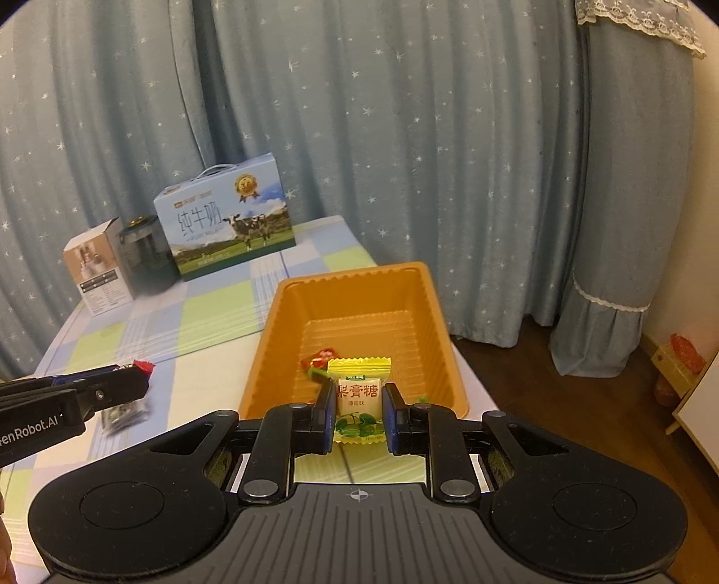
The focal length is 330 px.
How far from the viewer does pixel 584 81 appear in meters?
0.761

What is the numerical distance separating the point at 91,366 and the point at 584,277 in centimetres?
146.8

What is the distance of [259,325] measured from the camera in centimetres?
51.7

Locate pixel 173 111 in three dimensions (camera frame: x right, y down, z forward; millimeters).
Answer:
(-438, -469, 600)

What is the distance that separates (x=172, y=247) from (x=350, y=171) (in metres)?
0.516

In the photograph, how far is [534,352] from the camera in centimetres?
135.4

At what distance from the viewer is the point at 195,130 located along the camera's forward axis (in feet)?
2.131

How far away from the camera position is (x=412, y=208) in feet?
3.253

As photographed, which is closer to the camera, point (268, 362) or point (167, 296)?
point (268, 362)

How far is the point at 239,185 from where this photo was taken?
0.623m

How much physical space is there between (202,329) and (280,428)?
0.515 meters

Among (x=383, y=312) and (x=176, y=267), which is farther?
(x=176, y=267)

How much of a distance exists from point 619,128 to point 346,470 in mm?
1097

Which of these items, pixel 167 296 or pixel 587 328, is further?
pixel 587 328

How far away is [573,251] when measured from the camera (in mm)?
1173

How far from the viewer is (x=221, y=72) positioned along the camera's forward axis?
656 millimetres

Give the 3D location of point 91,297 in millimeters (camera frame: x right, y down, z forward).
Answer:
(-632, -31, 611)
